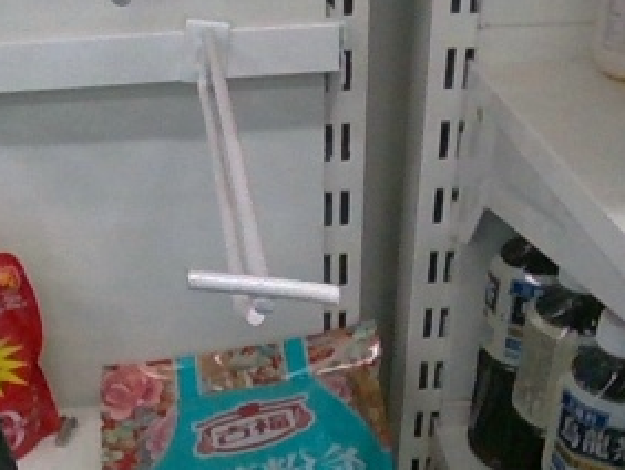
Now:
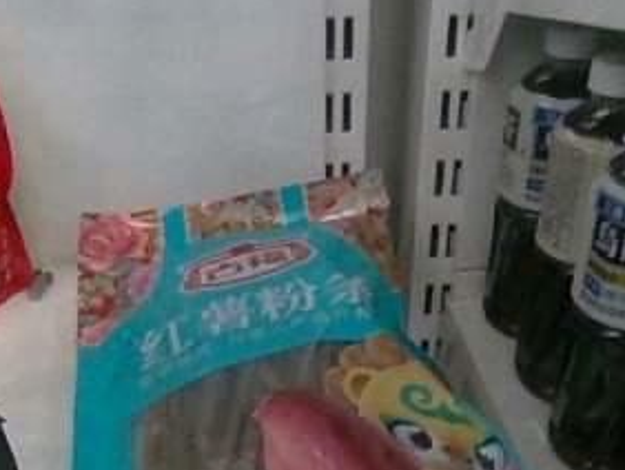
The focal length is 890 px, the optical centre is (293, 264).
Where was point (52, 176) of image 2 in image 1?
[75, 332]
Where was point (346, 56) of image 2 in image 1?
[343, 223]
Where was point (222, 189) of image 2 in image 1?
[229, 338]
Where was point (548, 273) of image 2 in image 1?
[523, 430]
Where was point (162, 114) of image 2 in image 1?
[176, 277]
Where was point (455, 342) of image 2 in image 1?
[442, 468]
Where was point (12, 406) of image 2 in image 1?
out of view
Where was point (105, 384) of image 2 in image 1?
out of view
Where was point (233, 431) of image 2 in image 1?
out of view
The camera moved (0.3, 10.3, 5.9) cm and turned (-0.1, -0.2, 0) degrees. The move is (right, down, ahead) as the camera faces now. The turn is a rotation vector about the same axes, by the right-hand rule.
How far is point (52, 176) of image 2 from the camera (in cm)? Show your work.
Same point in image 1: (75, 332)
Lens distortion: small
With the camera's turn undone = (75, 332) rotated by (0.1, 0.2, 0) degrees = (78, 330)
Parallax in y = 330 - 176 = 154 px
Pixels from centre = 330 - 264 = 66 px
Depth = (focal length * move down - pixels from centre * move ahead) / parallax = (890 * 10.3 - 66 * 5.9) / 154 = (9167 - 389.4) / 154 = 8777.6 / 154 = 57.0 cm
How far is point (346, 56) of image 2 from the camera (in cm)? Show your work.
Same point in image 1: (343, 223)
Lens distortion: small
With the camera's turn undone = (343, 223) rotated by (0.1, 0.2, 0) degrees = (346, 221)
Parallax in y = 221 - 56 = 165 px
Pixels from centre = 221 - 264 = -43 px
Depth = (focal length * move down - pixels from centre * move ahead) / parallax = (890 * 10.3 - (-43) * 5.9) / 165 = (9167 - (-253.7)) / 165 = 9420.7 / 165 = 57.1 cm
